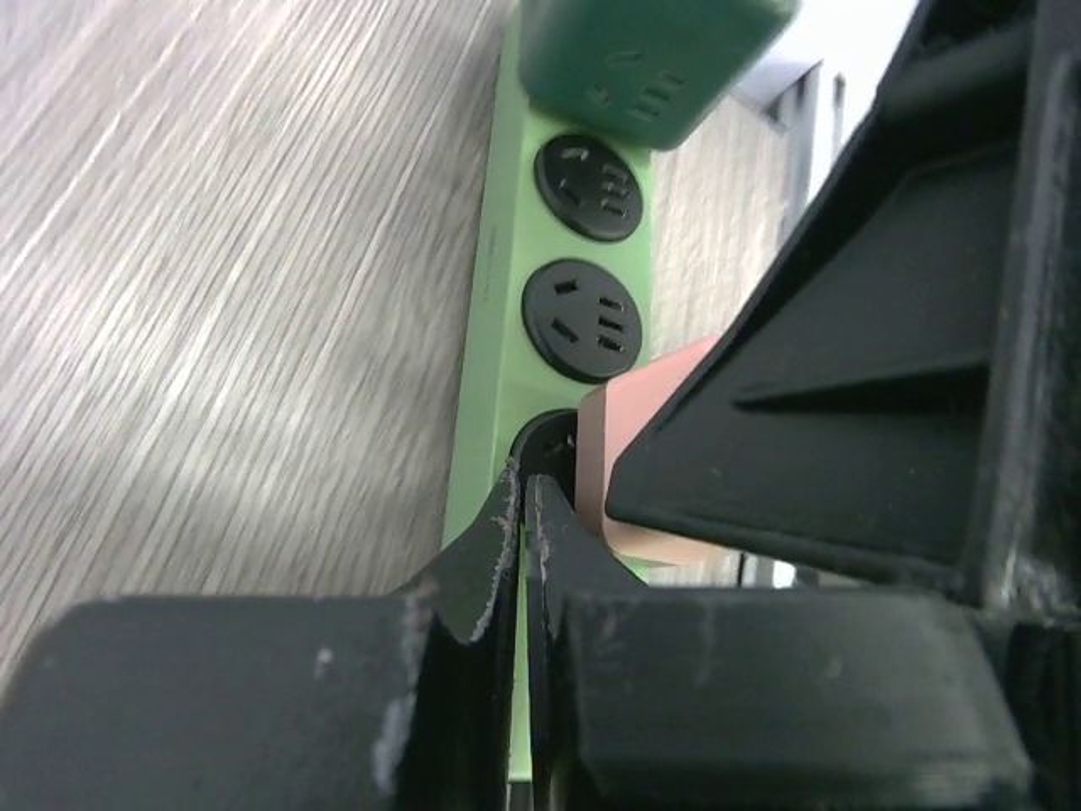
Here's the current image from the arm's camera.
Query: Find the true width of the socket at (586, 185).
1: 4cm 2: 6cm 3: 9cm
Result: 1
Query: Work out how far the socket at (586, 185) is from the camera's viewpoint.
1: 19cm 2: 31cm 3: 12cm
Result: 1
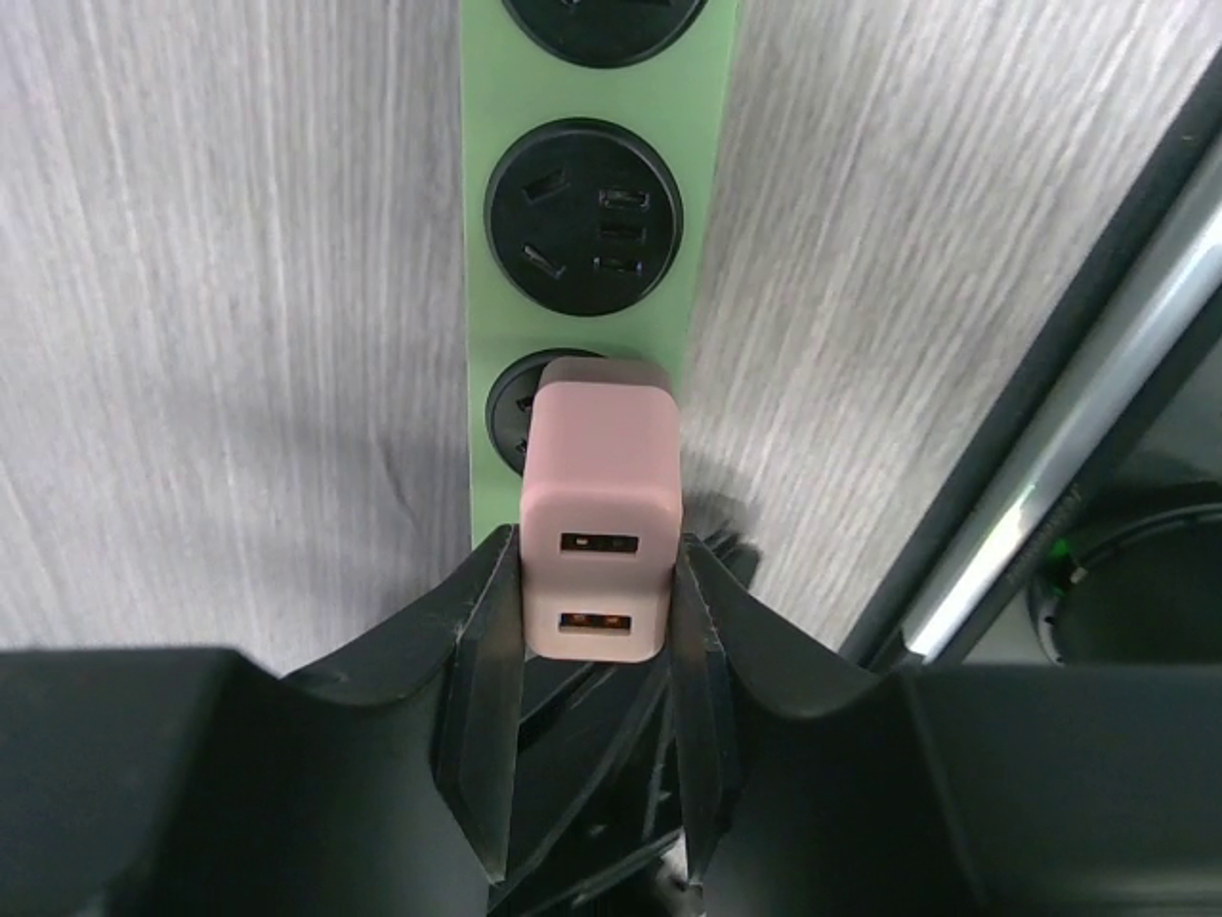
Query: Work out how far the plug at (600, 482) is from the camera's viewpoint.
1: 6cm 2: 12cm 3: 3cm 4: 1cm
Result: 2
